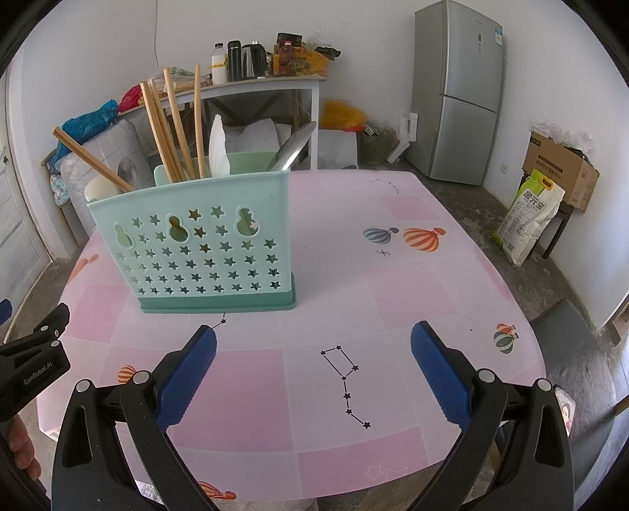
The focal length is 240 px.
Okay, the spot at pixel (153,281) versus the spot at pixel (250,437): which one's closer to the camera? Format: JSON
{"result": "spot at pixel (250,437)"}
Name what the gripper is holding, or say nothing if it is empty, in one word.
Nothing
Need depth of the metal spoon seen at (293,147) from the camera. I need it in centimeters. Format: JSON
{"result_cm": 15.7}
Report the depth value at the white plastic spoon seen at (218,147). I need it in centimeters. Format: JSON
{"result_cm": 15.1}
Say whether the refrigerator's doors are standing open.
No, they are closed.
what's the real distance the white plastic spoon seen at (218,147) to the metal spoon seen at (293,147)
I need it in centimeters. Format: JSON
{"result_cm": 5.4}
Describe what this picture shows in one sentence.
A gripper with blue pads faces a table with a pink patterned cover and a mint basket of chopsticks and utensils, in a room with a grey refrigerator and a cluttered side table.
